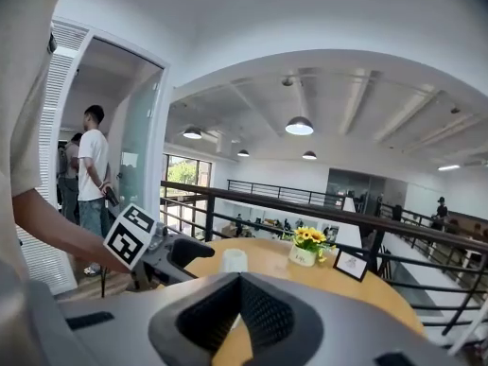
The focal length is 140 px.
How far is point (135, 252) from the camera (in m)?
0.19
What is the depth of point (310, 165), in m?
4.92
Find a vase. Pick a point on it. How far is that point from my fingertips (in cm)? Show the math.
Where the fingertips would meet: at (231, 270), depth ≈ 10.7 cm
Vase: at (235, 260), depth ≈ 24.8 cm
Forward = object depth − fingertip depth = 24.8 − 10.7 = 14.1 cm
Right of the fingertips ≈ -0.3 cm
Down from the fingertips ≈ 5.0 cm
Straight-line distance = √(forward² + right² + down²) = √(14.1² + (-0.3)² + 5.0²) = 15.0 cm
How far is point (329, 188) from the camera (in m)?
4.75
